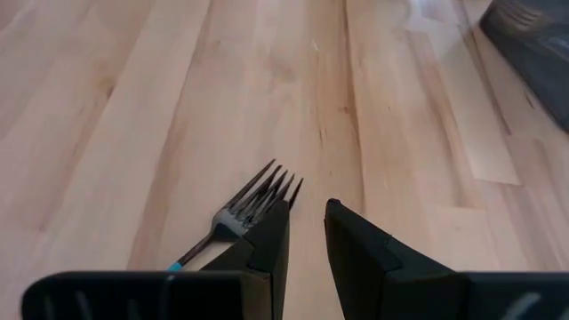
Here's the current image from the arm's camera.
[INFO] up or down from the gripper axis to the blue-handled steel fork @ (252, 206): down
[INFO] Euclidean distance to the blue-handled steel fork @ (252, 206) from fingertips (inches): 3.0
